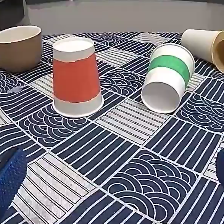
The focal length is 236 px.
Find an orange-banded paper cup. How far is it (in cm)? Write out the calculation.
Location: (77, 79)
Opposite edges: (77, 37), (78, 117)
Span in pixels = √((78 - 77)² + (117 - 37)²) = 80 px
Physical span ≈ 10.6 cm
Depth = focal length · physical span / span in pixels = 236 · 10.6 / 80 = 31.3 cm
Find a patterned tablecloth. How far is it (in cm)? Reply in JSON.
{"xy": [121, 178], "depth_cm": 22.4}
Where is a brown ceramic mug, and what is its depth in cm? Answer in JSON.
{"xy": [18, 52], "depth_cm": 38.6}
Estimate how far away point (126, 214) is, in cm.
18.7
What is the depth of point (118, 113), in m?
0.318
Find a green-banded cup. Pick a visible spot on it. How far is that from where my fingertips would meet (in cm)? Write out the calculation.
Where the fingertips would meet: pixel (119, 144), depth ≈ 13.1 cm
Green-banded cup: pixel (168, 77), depth ≈ 29.7 cm
Ahead = object depth - fingertip depth = 29.7 - 13.1 = 16.6 cm
Right of the fingertips ≈ 6.3 cm
Down from the fingertips ≈ -4.2 cm
Total distance = √(ahead² + right² + down²) = √(16.6² + 6.3² + (-4.2)²) = 18.2 cm
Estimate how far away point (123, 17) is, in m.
1.116
